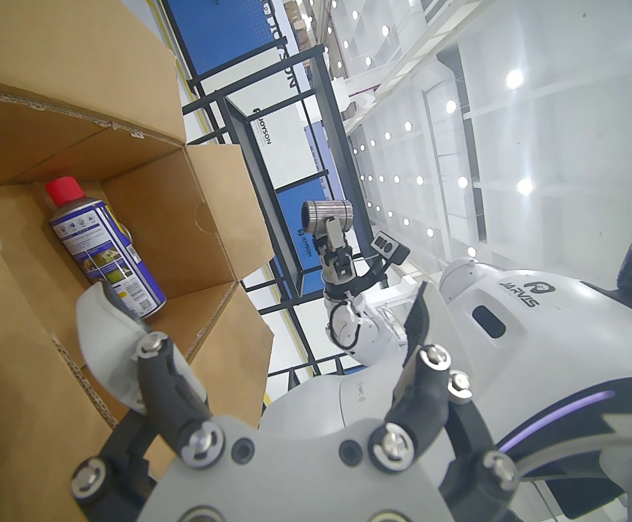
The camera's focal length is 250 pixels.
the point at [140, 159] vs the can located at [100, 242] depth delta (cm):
6.5
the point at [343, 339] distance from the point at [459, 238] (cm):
628.4
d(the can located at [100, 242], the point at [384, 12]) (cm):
668.5
